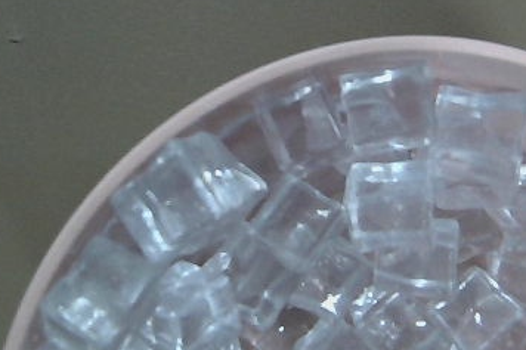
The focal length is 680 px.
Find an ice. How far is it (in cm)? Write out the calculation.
Location: (176, 208)
Opposite edges: (137, 244), (232, 155)
Apparent size = √((232 - 137)² + (244 - 155)²) = 130 px
Real size ≈ 3.4 cm
Depth = focal length · real size / apparent size = 680 · 3.4 / 130 = 17.8 cm
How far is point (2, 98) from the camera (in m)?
0.246
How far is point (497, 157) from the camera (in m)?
0.190
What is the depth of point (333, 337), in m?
0.215
